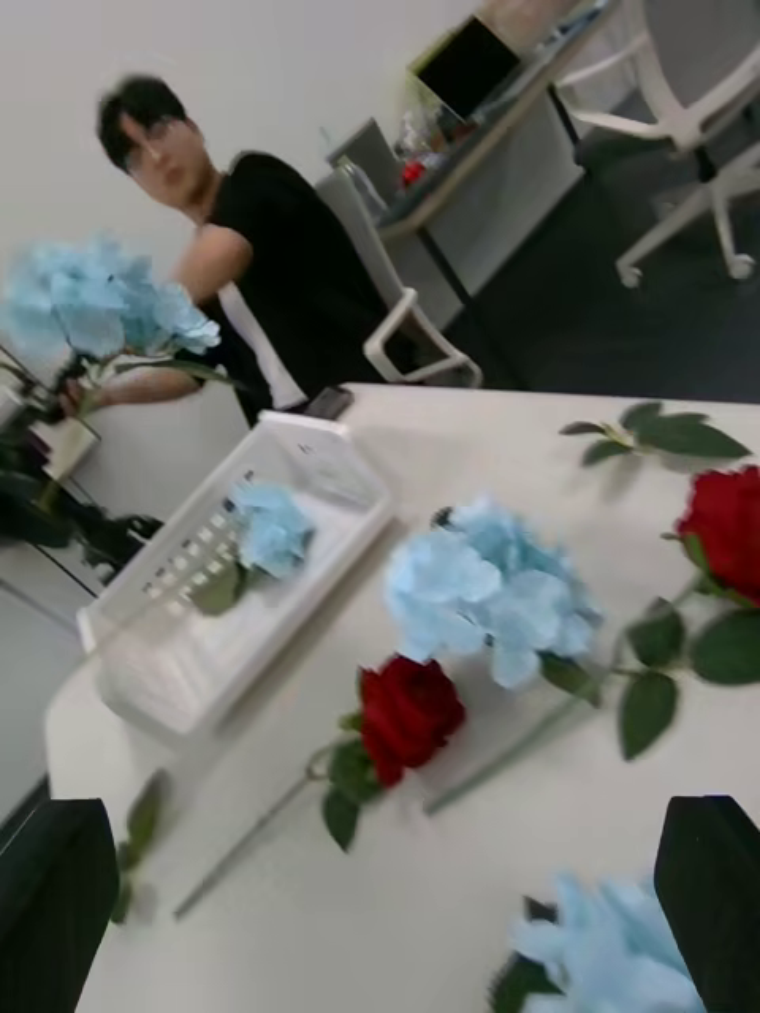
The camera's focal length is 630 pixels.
If the dark leaf near column 648, row 705 and the blue flower near column 273, row 532 were each laid flat in a case, which would need the longer case, the dark leaf near column 648, row 705 or the blue flower near column 273, row 532?
The blue flower.
If the bloom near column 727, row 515 and the blue flower near column 273, row 532 were both pushed leftward across the camera's view, which of the blue flower near column 273, row 532 or the bloom would be in the lead?
The blue flower.
If a lid made to fit the dark leaf near column 648, row 705 were put over the blue flower near column 273, row 532, would it be too small?
Yes.
Someone ordered these by distance from the lens, farthest first: the big leaf near column 732, row 649, then the blue flower near column 273, row 532. Is that wrong or correct?
Wrong.
Between the claim that the dark leaf near column 648, row 705 is further left than the blue flower near column 273, row 532 and the claim that the blue flower near column 273, row 532 is further left than the dark leaf near column 648, row 705, which is mistaken, the second claim or the first claim?
The first claim.
Does the blue flower near column 273, row 532 fall short of being as close to the camera as the dark leaf near column 648, row 705?
Yes.
